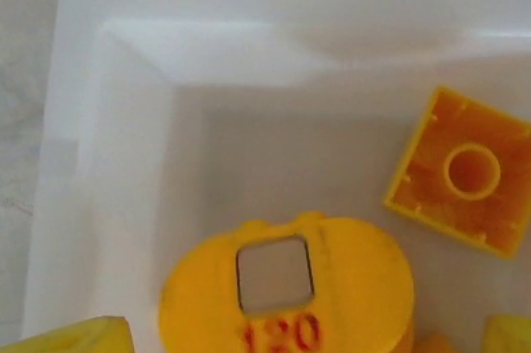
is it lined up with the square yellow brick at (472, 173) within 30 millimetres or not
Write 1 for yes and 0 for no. 0
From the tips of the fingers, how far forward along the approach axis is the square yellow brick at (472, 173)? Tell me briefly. About 47 millimetres, forward only.
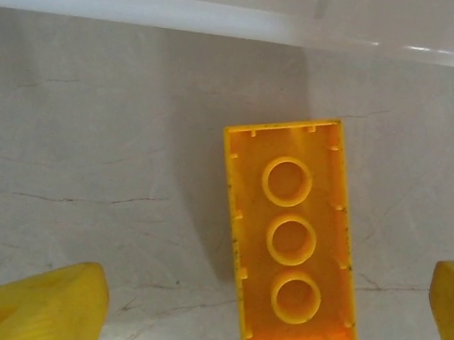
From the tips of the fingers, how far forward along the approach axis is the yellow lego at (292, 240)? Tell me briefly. About 13 millimetres, forward only.
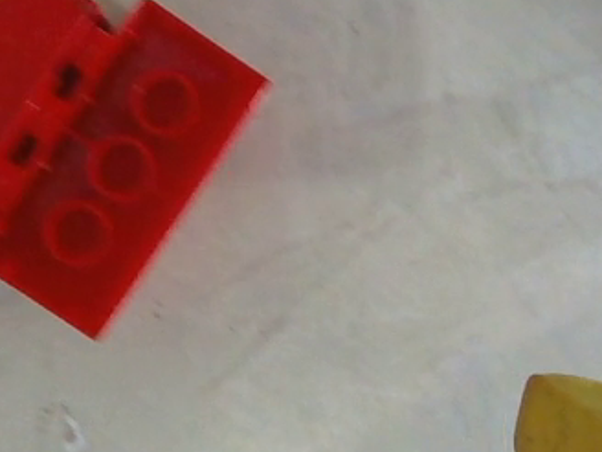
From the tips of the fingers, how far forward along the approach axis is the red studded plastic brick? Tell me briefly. About 62 millimetres, forward only.
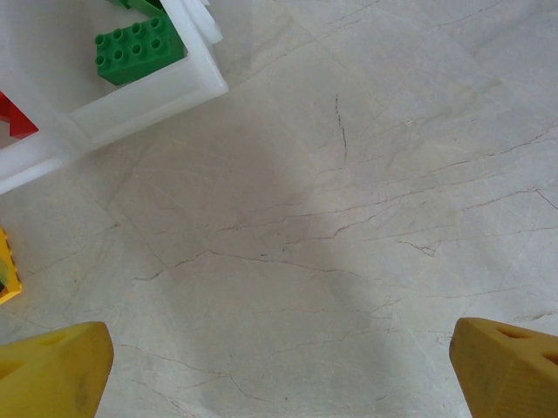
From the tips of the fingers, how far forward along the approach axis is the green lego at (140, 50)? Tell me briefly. About 199 millimetres, forward only.
